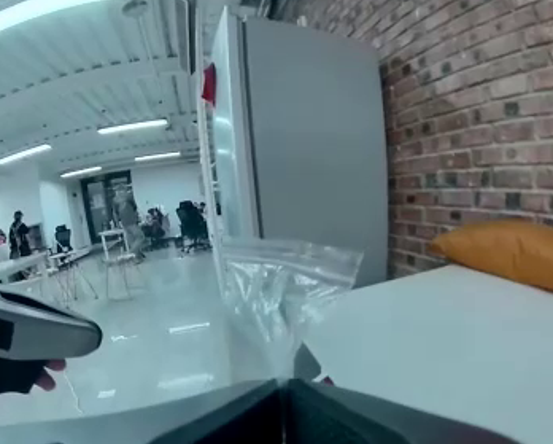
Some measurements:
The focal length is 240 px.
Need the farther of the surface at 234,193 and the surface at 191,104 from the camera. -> It would be the surface at 191,104.
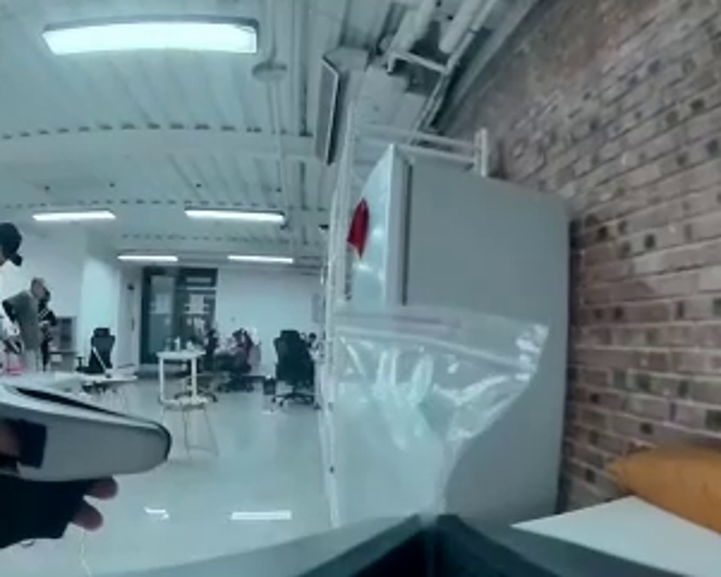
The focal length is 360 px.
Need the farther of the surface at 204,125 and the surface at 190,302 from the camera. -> It would be the surface at 190,302.
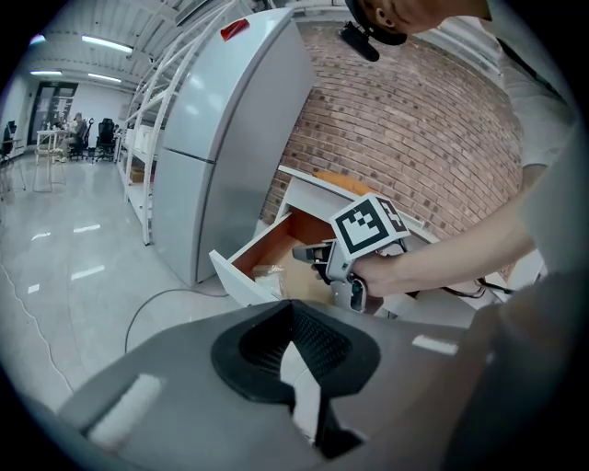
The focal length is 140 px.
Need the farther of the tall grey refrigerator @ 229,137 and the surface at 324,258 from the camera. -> It would be the tall grey refrigerator @ 229,137.
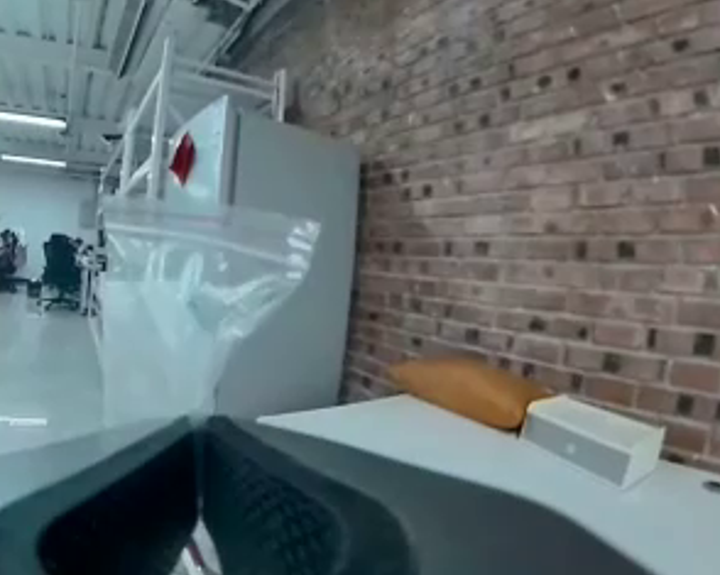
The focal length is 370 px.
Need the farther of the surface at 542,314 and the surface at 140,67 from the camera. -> It would be the surface at 140,67.
